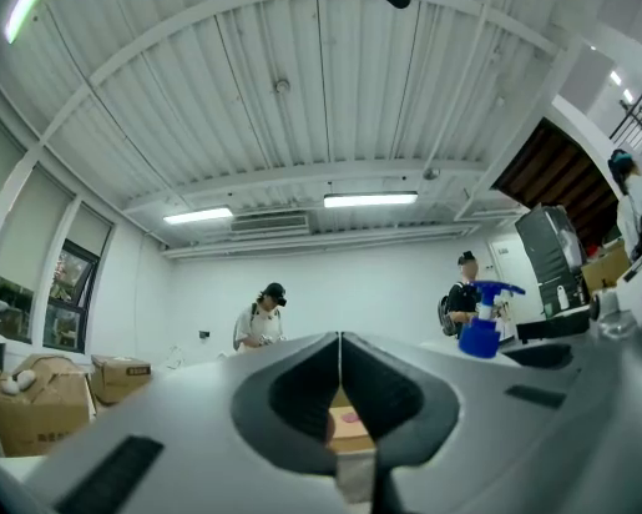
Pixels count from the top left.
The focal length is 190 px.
Query: please estimate depth for the spot at (423, 206)
(Unit: m) Leave out the unit.
Result: 2.76
Query: Straight-line distance, the spot at (408, 180) to the spot at (291, 266)? (Unit: m) Leave out the unit.
Result: 2.36
Query: please estimate depth for the spot at (408, 107)
(Unit: m) Leave out the unit.
Result: 1.32
Query: How far is the spot at (423, 206) located from the spot at (363, 268)? (Unit: m) Leave out the unit.
Result: 1.48
Query: distance the spot at (182, 287) and the spot at (408, 107)
(Unit: m) Leave out the unit.
Result: 4.60
Query: Depth of the spot at (291, 266) from the viewer? (Unit: m) Leave out the unit.
Result: 3.34
